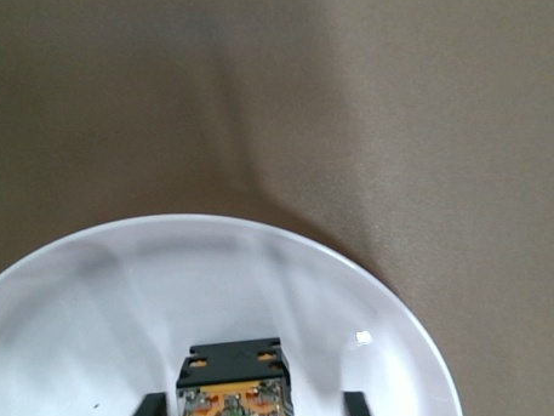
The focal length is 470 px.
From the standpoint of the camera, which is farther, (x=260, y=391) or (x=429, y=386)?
(x=429, y=386)

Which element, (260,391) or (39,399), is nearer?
(260,391)

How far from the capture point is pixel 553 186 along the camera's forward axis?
15.6 cm

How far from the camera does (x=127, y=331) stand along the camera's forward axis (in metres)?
0.154

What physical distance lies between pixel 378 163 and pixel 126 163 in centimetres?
8.1

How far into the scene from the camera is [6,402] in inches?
6.19

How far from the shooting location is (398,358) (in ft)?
0.510

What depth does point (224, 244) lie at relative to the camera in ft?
0.481

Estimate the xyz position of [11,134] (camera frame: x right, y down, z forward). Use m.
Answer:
(-0.083, -0.023, 0.149)

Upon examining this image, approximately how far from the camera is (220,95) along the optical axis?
149 millimetres

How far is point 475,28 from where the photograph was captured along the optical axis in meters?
0.148

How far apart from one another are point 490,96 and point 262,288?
95 mm

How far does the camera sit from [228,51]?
0.147 meters

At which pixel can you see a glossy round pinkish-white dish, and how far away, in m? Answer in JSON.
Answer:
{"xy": [51, 337], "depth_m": 0.154}

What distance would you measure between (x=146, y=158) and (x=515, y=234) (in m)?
0.126

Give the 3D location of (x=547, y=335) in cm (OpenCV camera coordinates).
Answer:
(9.8, 4.6, 16.5)

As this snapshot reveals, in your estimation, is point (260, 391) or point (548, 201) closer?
point (260, 391)
